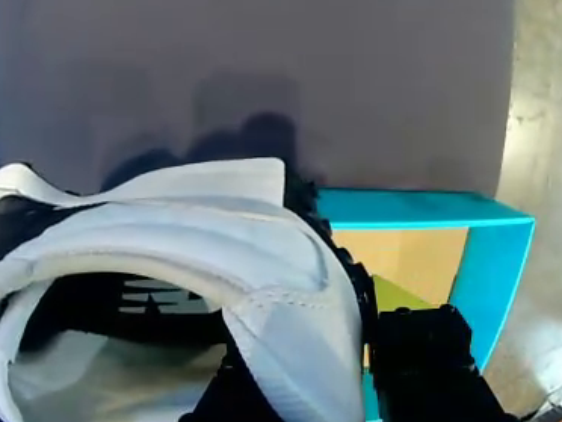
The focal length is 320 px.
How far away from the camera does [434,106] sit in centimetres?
40.7

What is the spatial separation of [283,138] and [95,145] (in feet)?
0.939

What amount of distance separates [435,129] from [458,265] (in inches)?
9.73

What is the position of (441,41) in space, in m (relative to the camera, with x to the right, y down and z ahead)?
(0.229, -0.247, 0.373)

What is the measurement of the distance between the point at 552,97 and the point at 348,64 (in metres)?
1.564

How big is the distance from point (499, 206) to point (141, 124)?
51.8cm

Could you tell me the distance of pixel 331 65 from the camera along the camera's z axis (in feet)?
1.271

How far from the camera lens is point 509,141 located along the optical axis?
1218mm

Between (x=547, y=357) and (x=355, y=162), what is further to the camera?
(x=547, y=357)

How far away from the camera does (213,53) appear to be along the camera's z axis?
379 millimetres

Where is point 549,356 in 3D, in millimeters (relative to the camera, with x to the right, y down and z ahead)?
(2245, 1469, 1887)

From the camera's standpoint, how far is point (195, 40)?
0.372 meters

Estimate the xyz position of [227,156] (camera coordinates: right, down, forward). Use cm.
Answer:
(-7.4, -7.1, 42.5)

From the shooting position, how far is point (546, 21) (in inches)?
39.11

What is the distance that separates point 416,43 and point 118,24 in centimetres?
43.7

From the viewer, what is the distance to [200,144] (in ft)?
1.375

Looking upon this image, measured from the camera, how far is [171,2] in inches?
13.85

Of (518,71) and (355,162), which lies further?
(518,71)

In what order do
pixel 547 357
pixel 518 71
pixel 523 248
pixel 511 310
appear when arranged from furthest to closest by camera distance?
pixel 547 357 > pixel 511 310 > pixel 518 71 > pixel 523 248

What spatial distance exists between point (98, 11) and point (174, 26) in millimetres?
138

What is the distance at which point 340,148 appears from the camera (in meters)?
0.425

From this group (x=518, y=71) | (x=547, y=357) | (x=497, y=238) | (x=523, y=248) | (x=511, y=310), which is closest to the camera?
(x=523, y=248)

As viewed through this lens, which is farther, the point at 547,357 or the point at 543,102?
the point at 547,357
